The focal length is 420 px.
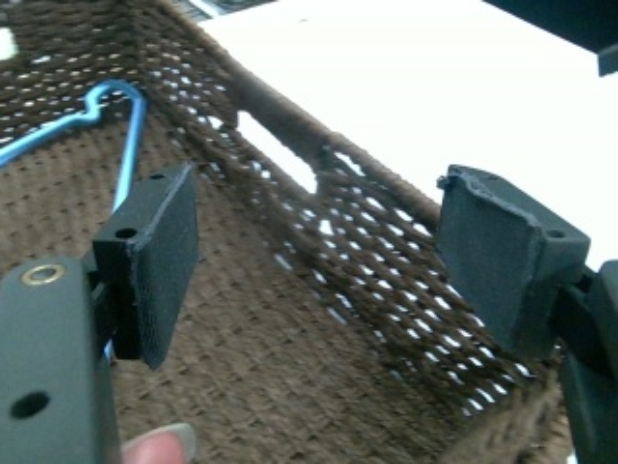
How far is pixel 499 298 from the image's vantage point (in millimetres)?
92

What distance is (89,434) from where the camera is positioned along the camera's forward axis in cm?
4.6

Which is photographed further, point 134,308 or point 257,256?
point 257,256

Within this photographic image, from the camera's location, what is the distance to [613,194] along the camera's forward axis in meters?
0.391

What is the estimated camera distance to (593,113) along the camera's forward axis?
1.553 ft

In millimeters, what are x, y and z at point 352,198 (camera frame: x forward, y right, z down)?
(221, 22, -18)

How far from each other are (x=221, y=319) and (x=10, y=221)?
0.167 metres

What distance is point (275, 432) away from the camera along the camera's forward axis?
8.78 inches

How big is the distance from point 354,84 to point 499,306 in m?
0.400

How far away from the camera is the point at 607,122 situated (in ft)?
1.526

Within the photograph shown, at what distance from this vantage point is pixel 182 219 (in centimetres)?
10.1

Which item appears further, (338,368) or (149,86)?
(149,86)

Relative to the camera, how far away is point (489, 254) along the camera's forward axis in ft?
0.311

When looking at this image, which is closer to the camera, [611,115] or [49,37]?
[49,37]

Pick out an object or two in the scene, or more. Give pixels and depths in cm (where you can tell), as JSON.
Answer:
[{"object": "basket wall", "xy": [346, 223], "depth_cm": 23.2}, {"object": "hanger", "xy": [134, 126]}]

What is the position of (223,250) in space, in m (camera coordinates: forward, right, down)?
(0.292, -0.061, 0.013)

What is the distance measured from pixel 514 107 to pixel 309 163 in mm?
334

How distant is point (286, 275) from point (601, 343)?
0.225m
